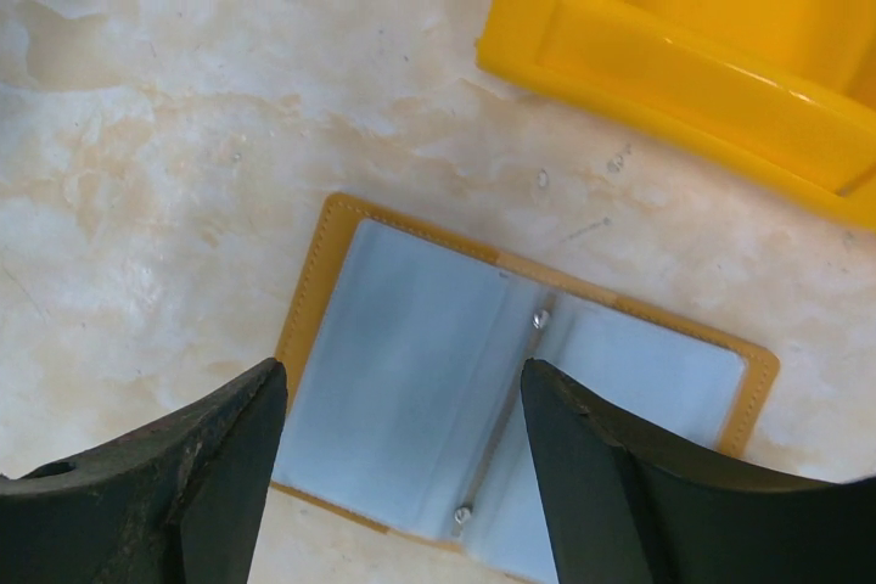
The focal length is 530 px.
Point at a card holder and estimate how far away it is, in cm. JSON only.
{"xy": [425, 310], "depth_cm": 17.7}
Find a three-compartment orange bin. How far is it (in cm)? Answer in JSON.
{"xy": [782, 84], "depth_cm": 12.3}
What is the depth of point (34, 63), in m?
0.177
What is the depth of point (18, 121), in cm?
17.9
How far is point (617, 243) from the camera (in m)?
0.173
